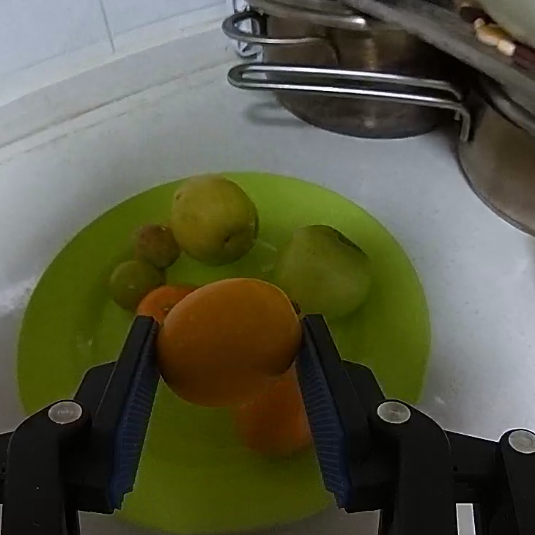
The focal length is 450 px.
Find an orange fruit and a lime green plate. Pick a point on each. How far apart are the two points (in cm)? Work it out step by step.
Orange fruit: at (231, 337), depth ~ 10.3 cm
Lime green plate: at (198, 483), depth ~ 17.1 cm
Difference across the image ~ 9.2 cm
Depth difference = 17.1 - 10.3 = 6.8 cm
Distance = sqrt(difference across the image**2 + depth difference**2) = sqrt(9.2**2 + 6.8**2) = 11.4 cm
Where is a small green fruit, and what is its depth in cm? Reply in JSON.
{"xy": [133, 278], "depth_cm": 24.1}
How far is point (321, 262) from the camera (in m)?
0.209
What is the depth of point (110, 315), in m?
0.252
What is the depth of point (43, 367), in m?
0.216
